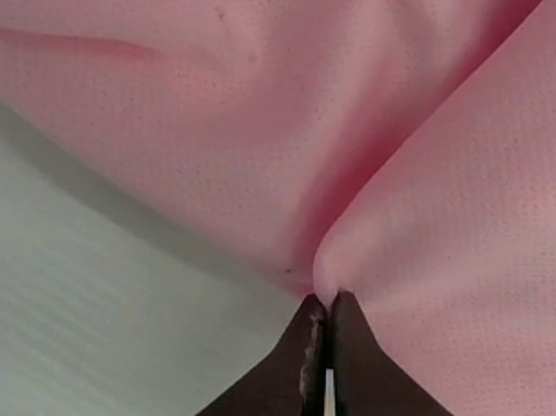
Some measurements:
**What's the camera depth reading for point column 518, row 29? (Unit: inches)**
around 5.2 in

**For the log: distance between point column 196, row 328 and point column 138, row 288? (Unit: inches)**
around 0.7 in

**does point column 359, row 116 sit further than 3.2 in away from the lens
Reply YES or NO.**
YES

**Of point column 368, row 274 and point column 58, row 250, which is a longer way from the camera?**
point column 58, row 250

**Camera distance of point column 196, row 328? (Unit: inches)**
around 6.7 in

